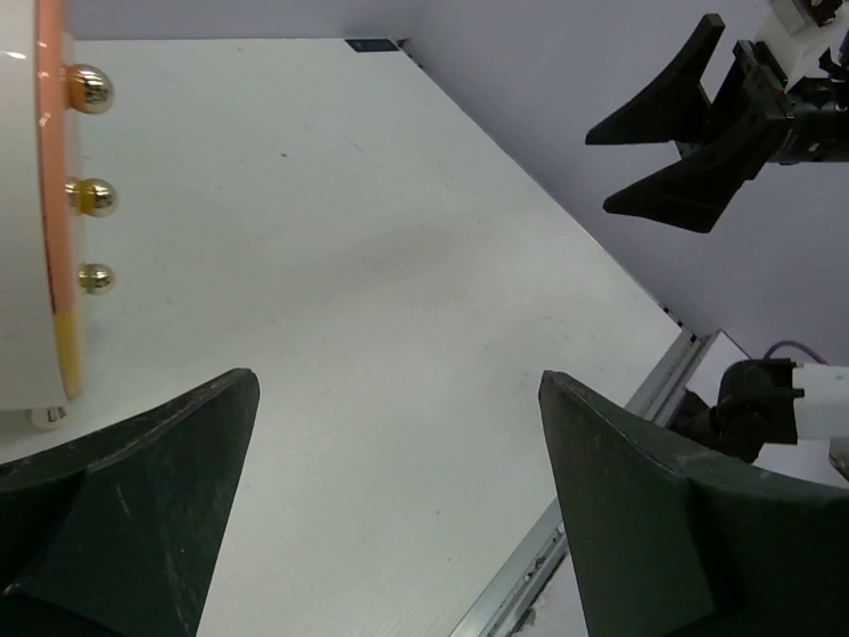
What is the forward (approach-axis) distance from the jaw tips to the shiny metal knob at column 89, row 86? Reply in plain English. Around 6.4 inches forward.
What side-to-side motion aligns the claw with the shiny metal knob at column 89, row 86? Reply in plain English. 6.0 inches to the left, roughly.
